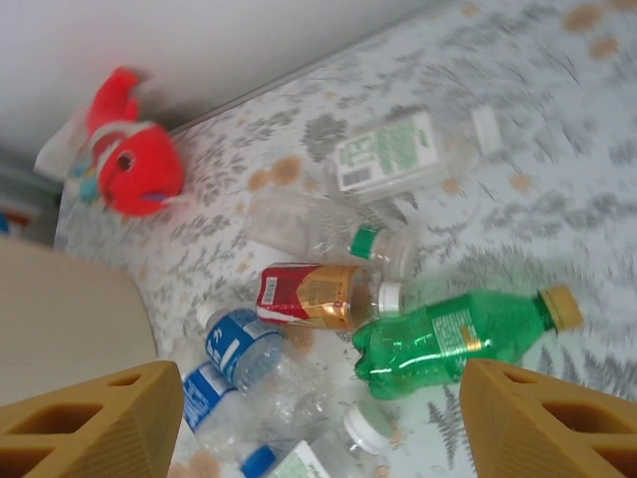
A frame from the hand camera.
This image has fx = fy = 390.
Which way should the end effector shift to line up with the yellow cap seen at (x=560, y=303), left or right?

Right

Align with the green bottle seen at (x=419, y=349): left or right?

Right

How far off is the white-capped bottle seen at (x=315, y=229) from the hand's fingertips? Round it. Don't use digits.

Twenty-seven centimetres

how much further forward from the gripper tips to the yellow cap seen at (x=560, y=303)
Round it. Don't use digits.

Fourteen centimetres

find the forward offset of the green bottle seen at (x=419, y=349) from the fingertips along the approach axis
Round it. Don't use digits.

Fifteen centimetres

